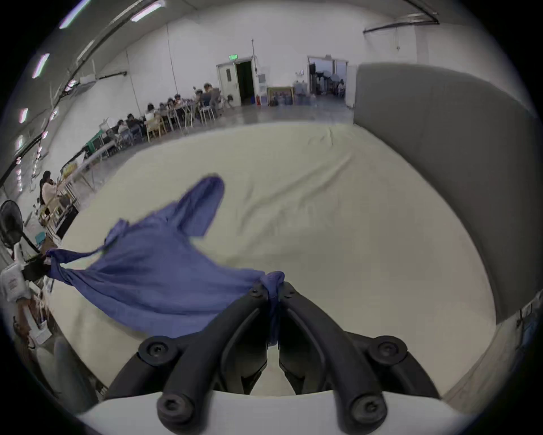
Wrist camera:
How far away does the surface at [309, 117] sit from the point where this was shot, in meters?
The surface at [309, 117] sits about 3.487 meters away.
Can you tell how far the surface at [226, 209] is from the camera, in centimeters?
About 41.3 centimeters from the camera.
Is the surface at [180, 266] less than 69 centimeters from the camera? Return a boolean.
true
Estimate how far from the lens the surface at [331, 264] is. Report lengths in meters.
I'd estimate 0.282 meters.
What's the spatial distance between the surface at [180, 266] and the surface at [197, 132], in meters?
About 4.101 meters apart.
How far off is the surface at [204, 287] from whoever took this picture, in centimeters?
23.6 centimeters or so.
